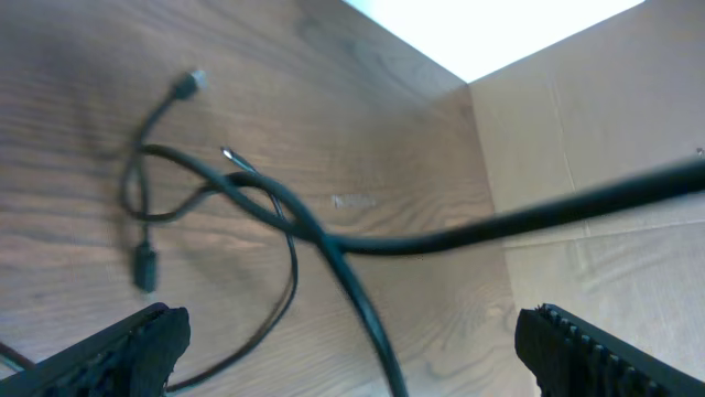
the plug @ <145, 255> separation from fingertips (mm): 219
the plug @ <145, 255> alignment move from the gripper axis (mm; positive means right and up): -150, -76
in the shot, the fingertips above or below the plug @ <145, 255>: below
